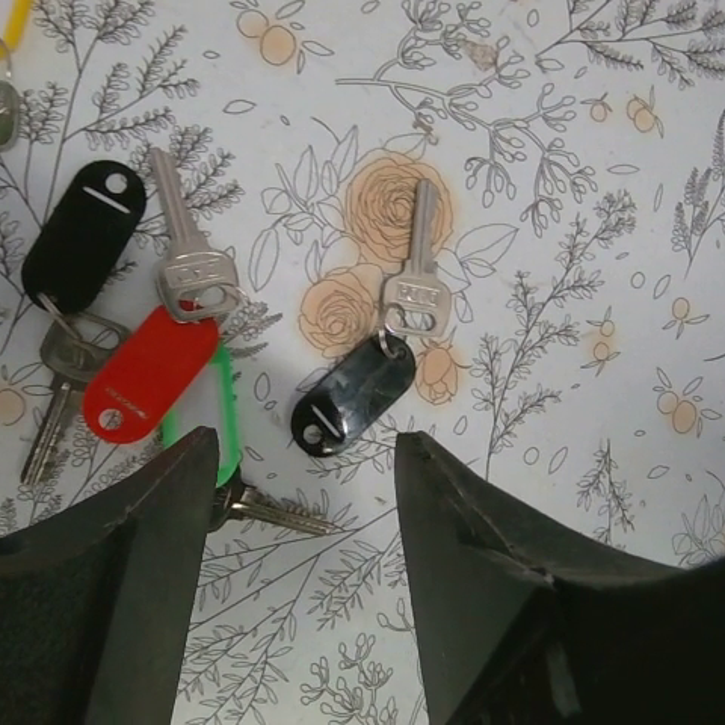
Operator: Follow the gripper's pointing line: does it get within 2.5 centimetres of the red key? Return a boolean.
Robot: False
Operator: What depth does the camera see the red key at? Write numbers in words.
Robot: Seventeen centimetres
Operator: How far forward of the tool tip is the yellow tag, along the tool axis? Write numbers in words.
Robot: Ten centimetres
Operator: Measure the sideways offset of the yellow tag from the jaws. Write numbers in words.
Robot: Nine centimetres left
